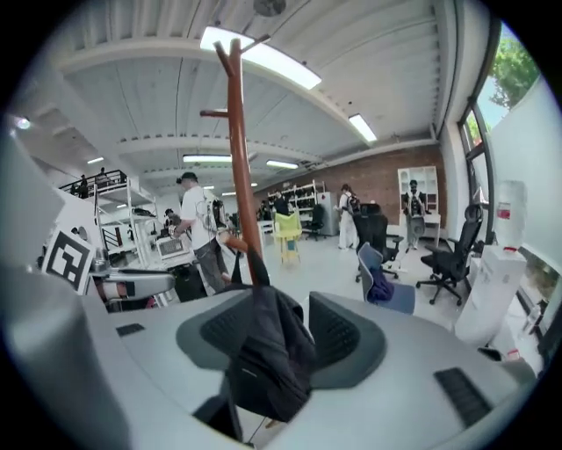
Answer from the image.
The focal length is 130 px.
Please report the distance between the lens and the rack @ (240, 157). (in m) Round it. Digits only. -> 0.21
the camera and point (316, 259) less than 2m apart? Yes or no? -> No.
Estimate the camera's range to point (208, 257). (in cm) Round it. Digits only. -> 140
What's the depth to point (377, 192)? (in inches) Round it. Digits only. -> 139
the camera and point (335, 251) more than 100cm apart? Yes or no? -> Yes.
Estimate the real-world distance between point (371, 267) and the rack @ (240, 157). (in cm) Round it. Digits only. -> 133
